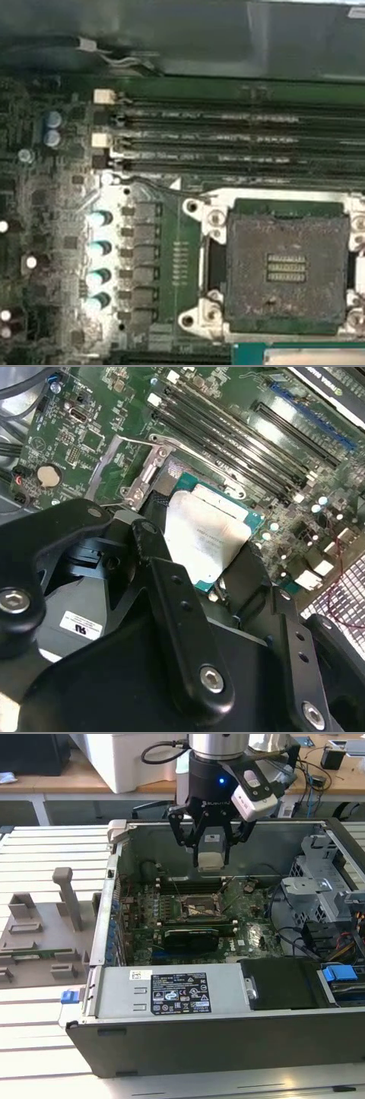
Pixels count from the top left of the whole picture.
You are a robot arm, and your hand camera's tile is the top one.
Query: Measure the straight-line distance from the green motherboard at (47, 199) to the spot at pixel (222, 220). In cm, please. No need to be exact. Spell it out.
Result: nine centimetres
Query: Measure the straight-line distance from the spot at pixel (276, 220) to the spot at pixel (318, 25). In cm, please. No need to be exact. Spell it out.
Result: twelve centimetres
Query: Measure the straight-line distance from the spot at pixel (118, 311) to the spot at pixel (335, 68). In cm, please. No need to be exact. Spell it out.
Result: sixteen centimetres
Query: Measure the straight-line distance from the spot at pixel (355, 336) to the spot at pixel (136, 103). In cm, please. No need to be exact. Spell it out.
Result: sixteen centimetres
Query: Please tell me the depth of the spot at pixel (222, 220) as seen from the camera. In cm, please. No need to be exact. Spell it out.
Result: twenty-nine centimetres
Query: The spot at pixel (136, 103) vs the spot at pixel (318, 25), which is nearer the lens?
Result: the spot at pixel (318, 25)
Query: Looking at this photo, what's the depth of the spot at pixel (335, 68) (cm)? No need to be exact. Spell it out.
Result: twenty-six centimetres
